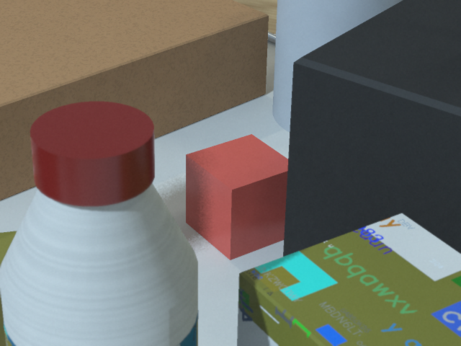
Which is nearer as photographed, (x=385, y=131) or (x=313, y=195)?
(x=385, y=131)

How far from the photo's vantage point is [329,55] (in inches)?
15.51

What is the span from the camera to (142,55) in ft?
1.67

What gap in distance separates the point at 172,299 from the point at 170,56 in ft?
0.89

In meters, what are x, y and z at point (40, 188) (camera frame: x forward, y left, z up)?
(0.257, 0.046, -0.004)

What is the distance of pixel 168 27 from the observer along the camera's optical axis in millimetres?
541

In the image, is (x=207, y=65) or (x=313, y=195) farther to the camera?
(x=207, y=65)

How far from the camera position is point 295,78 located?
1.297 feet

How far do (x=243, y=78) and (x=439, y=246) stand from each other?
0.852ft

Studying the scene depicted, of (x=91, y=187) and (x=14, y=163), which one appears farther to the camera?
(x=14, y=163)

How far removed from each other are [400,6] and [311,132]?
0.08m

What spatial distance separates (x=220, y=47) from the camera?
54.4 centimetres

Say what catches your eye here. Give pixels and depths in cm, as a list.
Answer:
- bottle (98,239): 25.6 cm

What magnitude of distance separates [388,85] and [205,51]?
180 mm

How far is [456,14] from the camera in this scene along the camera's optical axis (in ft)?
1.42

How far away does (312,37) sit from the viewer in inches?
20.15

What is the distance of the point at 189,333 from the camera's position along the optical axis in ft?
0.91

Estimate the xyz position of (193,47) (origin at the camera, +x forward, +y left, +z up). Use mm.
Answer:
(530, 18, 62)
